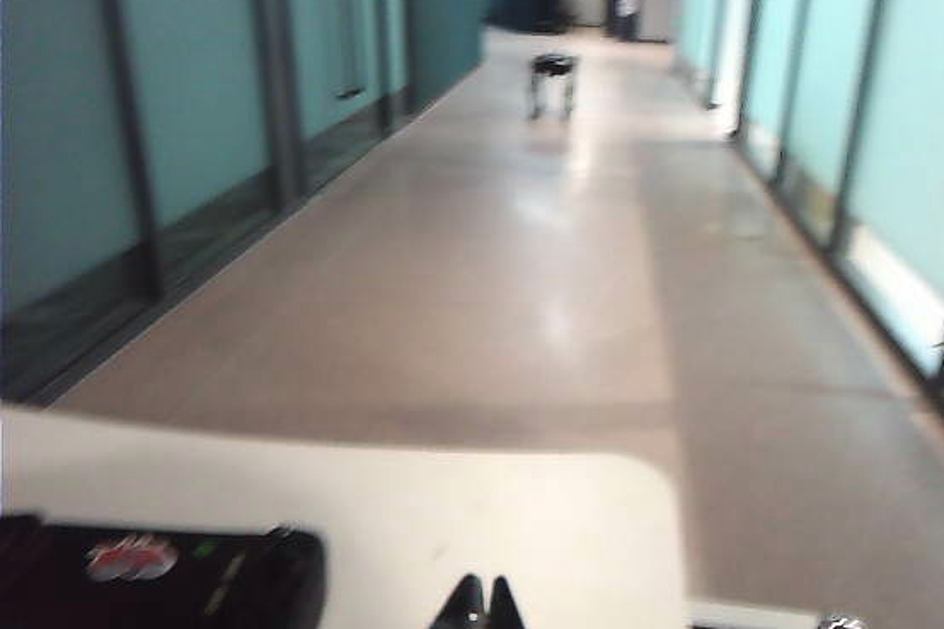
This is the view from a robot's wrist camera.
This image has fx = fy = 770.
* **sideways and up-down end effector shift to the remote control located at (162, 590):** Left: 210 millimeters / down: 283 millimeters.
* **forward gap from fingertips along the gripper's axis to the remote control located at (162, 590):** 209 millimeters.
